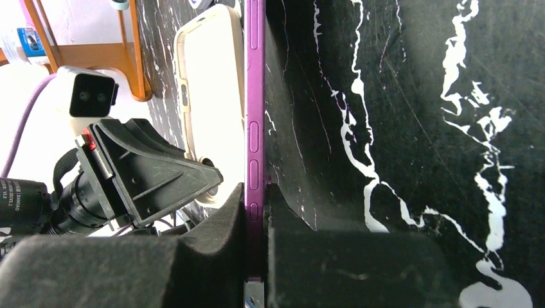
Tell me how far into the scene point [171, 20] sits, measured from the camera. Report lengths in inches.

The depth is 13.6 in.

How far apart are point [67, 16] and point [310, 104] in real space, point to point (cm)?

approx 76.4 cm

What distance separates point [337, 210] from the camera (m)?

Approximately 0.155 m.

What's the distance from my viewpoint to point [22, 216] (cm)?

Depth: 23.7 cm.

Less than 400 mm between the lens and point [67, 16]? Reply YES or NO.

NO

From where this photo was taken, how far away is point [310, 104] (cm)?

Maybe 15.3 cm.

